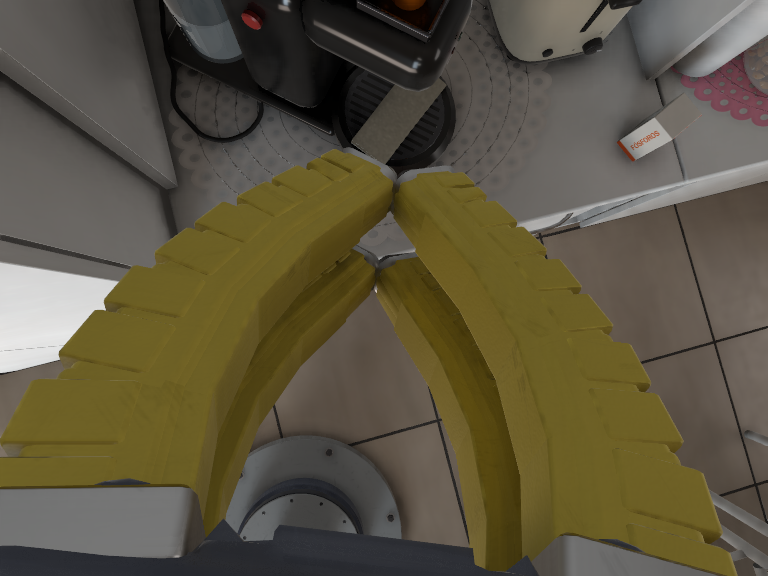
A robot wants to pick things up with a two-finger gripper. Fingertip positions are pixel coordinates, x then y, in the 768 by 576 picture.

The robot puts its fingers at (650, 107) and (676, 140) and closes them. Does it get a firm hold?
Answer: Yes

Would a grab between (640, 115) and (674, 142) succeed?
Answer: Yes

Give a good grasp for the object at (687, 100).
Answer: [[646, 108], [675, 143]]

